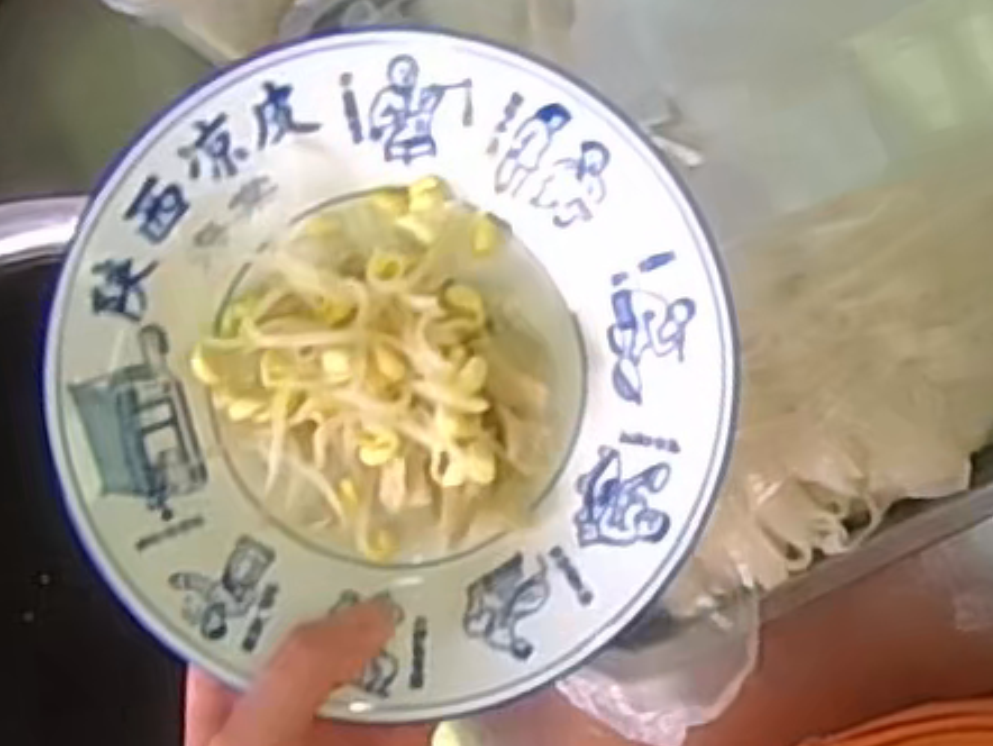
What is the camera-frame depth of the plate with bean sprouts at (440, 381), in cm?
41.6
